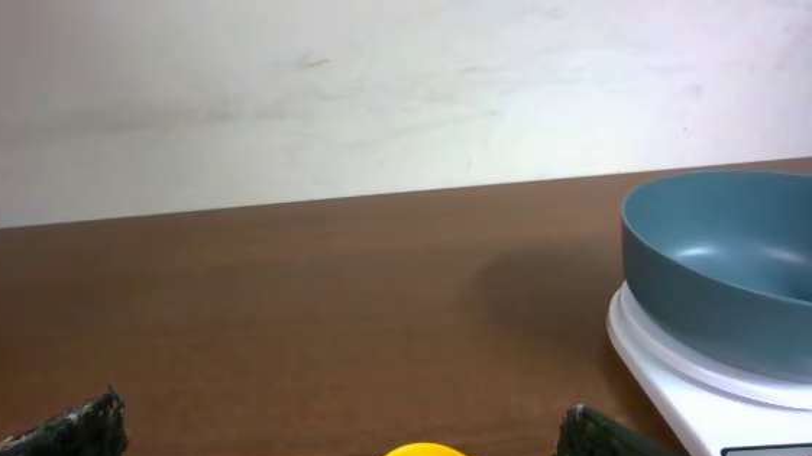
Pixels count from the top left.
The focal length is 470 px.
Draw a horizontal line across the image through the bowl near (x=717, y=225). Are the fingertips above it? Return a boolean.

false

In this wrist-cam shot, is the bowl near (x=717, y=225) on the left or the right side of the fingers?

right

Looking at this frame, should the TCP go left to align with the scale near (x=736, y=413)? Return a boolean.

false

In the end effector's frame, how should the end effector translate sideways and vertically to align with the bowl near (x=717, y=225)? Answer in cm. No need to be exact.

right by 27 cm and down by 5 cm

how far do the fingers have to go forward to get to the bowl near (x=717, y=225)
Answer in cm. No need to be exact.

~25 cm

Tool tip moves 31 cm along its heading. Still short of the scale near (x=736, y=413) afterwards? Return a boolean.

false

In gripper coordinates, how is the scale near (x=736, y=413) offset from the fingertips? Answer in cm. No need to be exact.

right by 21 cm, down by 12 cm and forward by 12 cm

